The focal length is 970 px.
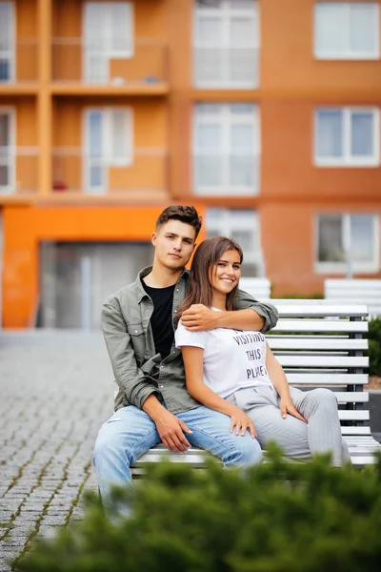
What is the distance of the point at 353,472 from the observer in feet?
7.27

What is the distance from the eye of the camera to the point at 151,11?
92.8 ft

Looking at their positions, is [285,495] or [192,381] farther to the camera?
[192,381]

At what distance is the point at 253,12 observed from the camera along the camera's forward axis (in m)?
28.3

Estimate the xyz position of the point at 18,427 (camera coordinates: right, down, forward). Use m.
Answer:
(-1.54, 1.26, 8.67)

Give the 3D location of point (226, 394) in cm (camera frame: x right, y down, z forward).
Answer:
(16, 48, 432)

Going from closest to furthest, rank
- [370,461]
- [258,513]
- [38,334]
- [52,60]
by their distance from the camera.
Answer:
[258,513]
[370,461]
[38,334]
[52,60]

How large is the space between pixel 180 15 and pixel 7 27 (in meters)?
5.10

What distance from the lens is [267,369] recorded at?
457cm

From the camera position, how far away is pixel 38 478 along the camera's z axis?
20.9 ft

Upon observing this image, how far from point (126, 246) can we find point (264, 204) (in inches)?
164

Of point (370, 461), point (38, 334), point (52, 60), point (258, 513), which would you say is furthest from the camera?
point (52, 60)

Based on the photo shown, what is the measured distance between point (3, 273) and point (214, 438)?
24.5 metres

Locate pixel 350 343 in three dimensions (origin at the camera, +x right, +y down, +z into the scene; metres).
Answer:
(0.80, 0.29, 4.82)

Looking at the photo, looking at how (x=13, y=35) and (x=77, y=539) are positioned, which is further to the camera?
(x=13, y=35)

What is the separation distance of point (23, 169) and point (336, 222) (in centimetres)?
921

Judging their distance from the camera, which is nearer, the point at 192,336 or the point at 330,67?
the point at 192,336

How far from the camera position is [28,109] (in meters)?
28.1

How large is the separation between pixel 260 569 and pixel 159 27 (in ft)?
91.3

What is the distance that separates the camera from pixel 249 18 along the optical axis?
93.1 ft

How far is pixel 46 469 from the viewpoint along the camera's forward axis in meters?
6.69

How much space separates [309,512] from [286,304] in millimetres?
3051

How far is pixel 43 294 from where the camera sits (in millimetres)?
27516
